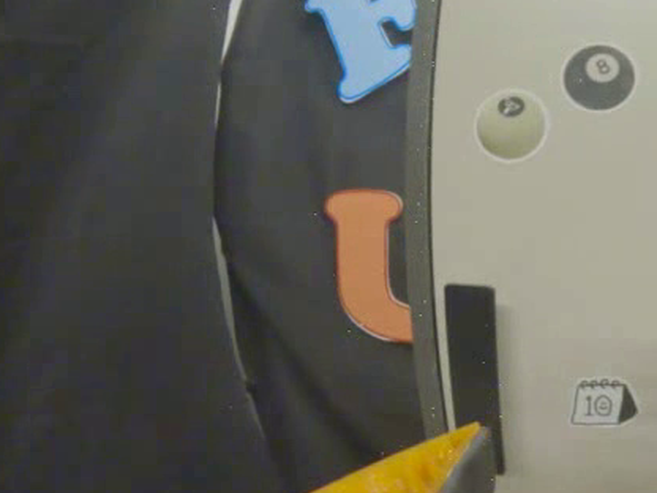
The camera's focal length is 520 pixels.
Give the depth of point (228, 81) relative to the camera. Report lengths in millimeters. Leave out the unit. 1218
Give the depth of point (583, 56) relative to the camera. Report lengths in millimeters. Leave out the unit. 271
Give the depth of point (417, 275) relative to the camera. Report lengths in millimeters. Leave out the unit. 348
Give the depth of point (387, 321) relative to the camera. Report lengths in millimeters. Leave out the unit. 1019
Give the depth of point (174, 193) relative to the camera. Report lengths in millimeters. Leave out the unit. 1129
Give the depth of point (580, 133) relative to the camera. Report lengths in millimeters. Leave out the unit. 277
